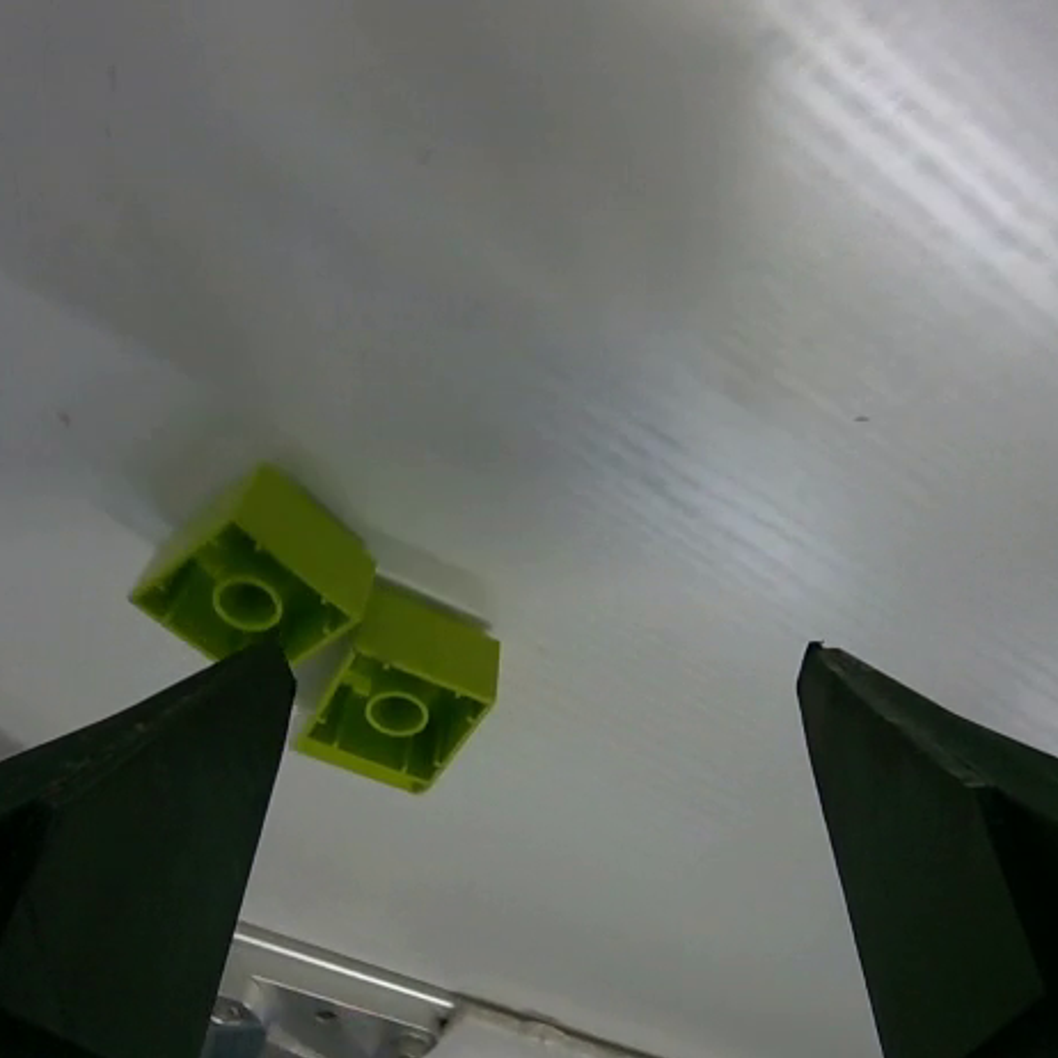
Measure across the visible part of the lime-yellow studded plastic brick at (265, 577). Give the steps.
Real size ≈ 3.6 cm
Edge pixels: (202, 650), (324, 510)
Size in the image = √((324 - 202)² + (650 - 510)²) = 186 px
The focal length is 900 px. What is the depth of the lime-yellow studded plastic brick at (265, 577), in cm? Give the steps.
Distance from the camera = focal length · real size / size in the image = 900 · 3.6 / 186 = 17.4 cm
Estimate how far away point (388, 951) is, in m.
0.275
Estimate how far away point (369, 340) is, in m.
0.159
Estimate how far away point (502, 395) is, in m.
0.165
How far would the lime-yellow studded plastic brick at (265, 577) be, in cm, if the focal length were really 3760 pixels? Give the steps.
Distance from the camera = focal length · real size / size in the image = 3760 · 3.6 / 186 = 72.8 cm
